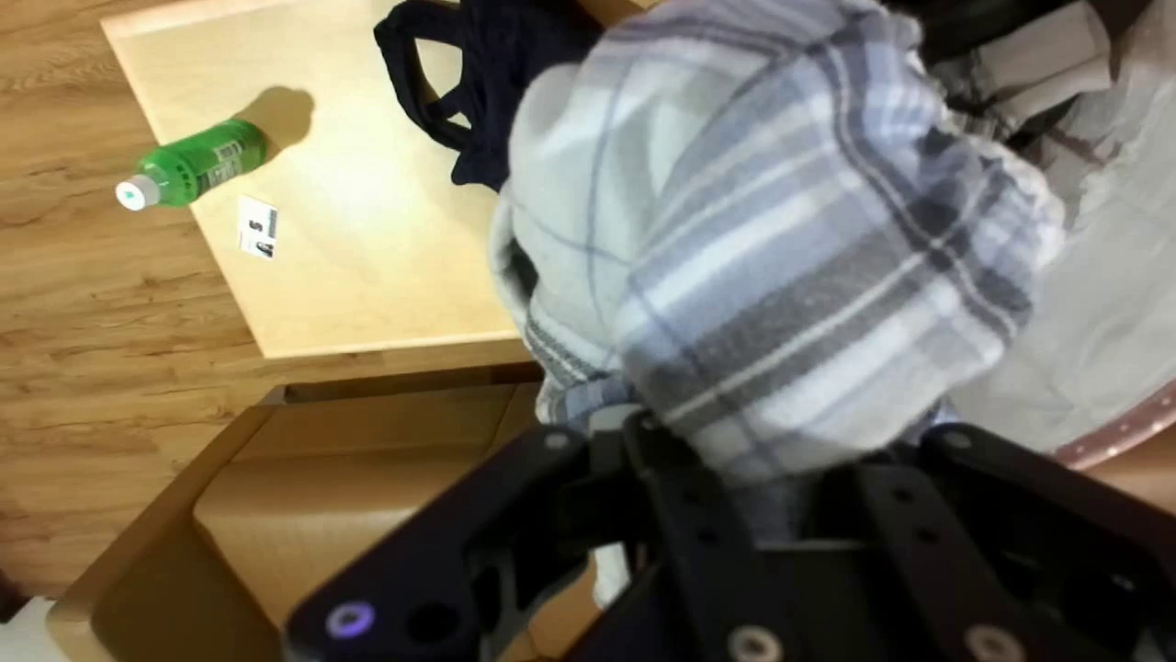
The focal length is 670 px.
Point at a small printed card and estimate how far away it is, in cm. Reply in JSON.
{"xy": [256, 226], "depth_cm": 93.7}
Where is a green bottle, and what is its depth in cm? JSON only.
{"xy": [206, 165], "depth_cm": 76.9}
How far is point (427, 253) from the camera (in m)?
0.918
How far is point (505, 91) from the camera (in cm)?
71.0
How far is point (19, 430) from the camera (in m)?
1.865
